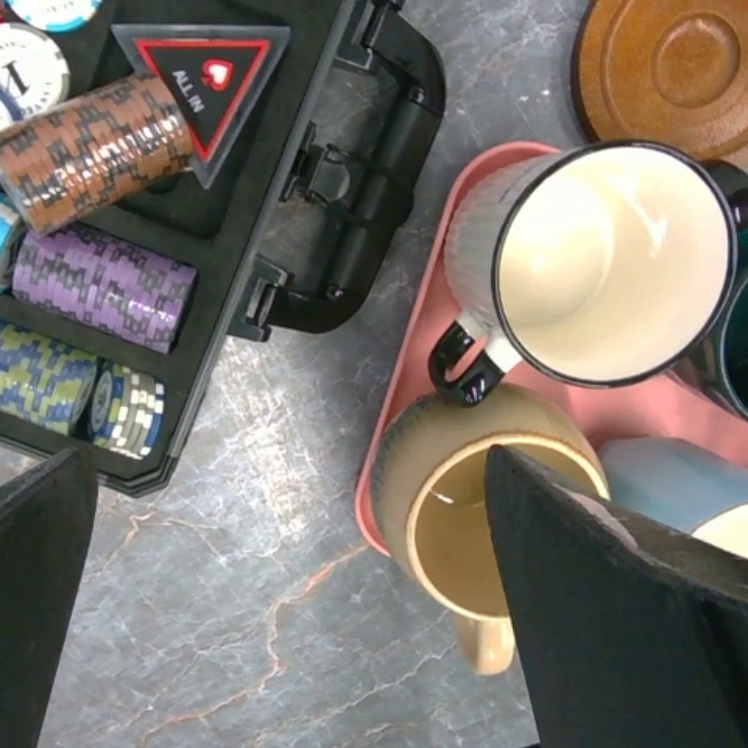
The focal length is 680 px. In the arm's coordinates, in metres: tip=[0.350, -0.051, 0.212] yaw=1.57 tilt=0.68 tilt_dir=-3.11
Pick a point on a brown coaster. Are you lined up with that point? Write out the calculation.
Brown coaster: pixel (695, 69)
Where the gripper would land if lowered straight down: (298, 334)
Error right in the image ~ 0.185 m
Error up in the image ~ 0.125 m
Image right, in the arm's axes = (cos(yaw), sin(yaw)) = (cos(1.57), sin(1.57)) = (0.001, 1.000)
Image up, in the arm's axes = (-sin(yaw), cos(yaw)) = (-1.000, 0.001)
Move = error right * image right + error up * image up = 0.185 * (0.001, 1.000) + 0.125 * (-1.000, 0.001) = (-0.125, 0.185) m
New position = tip + move = (0.350, -0.051) + (-0.125, 0.185) = (0.225, 0.134) m
Length of the move = sqrt((-0.125)**2 + 0.185**2) = 0.223 m
Lined up (within 0.02 m)? 0.223 >= 0.02, so no
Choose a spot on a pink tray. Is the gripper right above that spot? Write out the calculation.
Pink tray: pixel (655, 409)
Where the gripper would land if lowered straight down: (298, 334)
Error right in the image ~ 0.188 m
Error up in the image ~ -0.040 m
Image right, in the arm's axes = (cos(yaw), sin(yaw)) = (cos(1.57), sin(1.57)) = (0.001, 1.000)
Image up, in the arm's axes = (-sin(yaw), cos(yaw)) = (-1.000, 0.001)
Move = error right * image right + error up * image up = 0.188 * (0.001, 1.000) + (-0.040) * (-1.000, 0.001) = (0.040, 0.188) m
New position = tip + move = (0.350, -0.051) + (0.040, 0.188) = (0.390, 0.137) m
Length of the move = sqrt(0.040**2 + 0.188**2) = 0.192 m
Lined up (within 0.02 m)? 0.192 >= 0.02, so no
